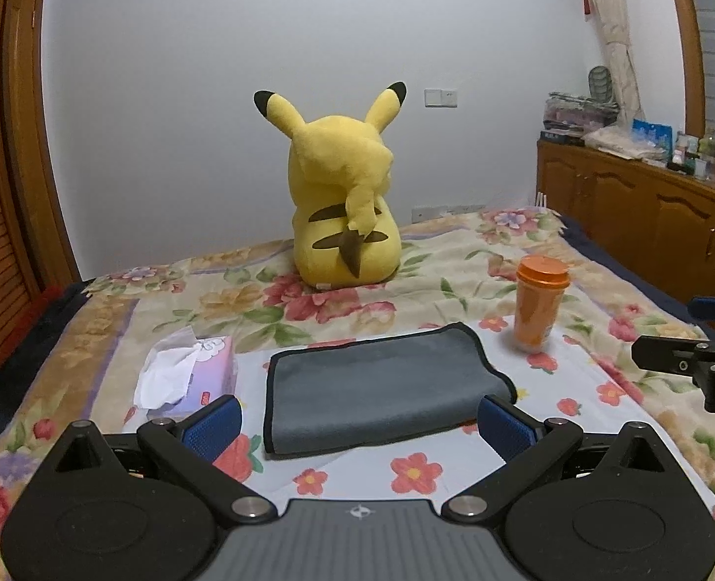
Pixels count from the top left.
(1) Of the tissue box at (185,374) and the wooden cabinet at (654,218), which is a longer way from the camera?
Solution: Looks like the wooden cabinet.
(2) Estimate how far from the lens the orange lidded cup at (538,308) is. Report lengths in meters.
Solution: It's about 0.482 meters away.
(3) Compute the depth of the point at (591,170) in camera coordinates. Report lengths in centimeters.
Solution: The point at (591,170) sits about 143.3 centimeters away.
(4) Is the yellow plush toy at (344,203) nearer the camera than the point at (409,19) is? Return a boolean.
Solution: true
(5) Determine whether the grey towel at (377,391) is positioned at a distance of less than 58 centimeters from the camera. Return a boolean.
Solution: true
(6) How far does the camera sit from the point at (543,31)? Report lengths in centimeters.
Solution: Approximately 149.8 centimeters.
